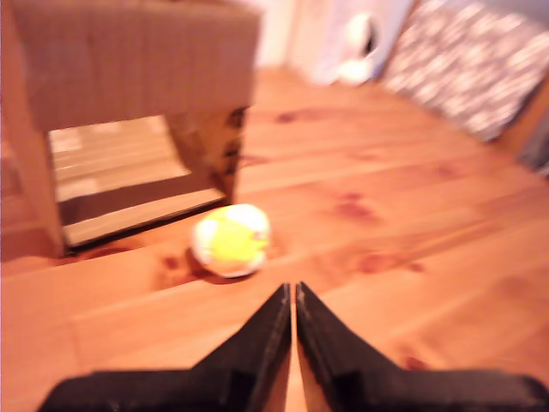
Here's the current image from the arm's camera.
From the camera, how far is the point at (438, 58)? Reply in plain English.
It's roughly 689 mm from the lens.
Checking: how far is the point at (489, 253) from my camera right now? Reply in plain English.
387 mm.
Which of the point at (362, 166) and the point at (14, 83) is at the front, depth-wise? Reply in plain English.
Looks like the point at (14, 83).
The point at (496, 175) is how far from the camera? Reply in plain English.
Looks like 538 mm.
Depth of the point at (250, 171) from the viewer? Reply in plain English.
I'd estimate 425 mm.
